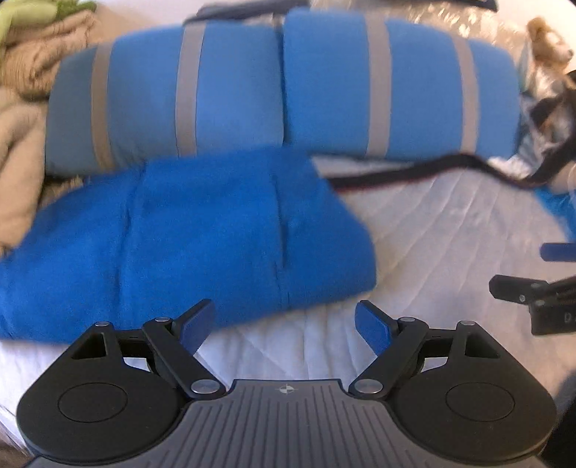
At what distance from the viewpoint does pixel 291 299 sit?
0.244m

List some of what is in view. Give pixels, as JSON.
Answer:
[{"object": "beige blanket", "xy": [17, 118]}, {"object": "bright blue garment", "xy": [198, 240]}]

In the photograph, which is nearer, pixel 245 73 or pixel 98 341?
pixel 98 341

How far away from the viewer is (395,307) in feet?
0.879

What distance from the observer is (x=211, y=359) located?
0.749 ft

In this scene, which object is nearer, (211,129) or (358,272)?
(358,272)

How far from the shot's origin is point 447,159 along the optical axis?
46.8cm

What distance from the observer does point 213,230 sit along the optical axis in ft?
0.916

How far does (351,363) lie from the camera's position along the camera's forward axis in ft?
0.712

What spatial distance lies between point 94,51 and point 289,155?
0.484 metres

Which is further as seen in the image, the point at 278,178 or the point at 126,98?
the point at 126,98

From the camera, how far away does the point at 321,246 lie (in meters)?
0.268

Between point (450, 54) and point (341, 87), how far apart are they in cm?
25.5

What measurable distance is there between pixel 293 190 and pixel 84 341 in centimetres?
28.5

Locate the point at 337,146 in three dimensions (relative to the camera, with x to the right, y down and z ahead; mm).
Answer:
(92, -164, 496)

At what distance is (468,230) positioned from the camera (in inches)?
13.97

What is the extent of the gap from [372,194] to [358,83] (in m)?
0.212

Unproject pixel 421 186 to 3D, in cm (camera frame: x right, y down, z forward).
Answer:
(23.8, -8.7, 44.8)
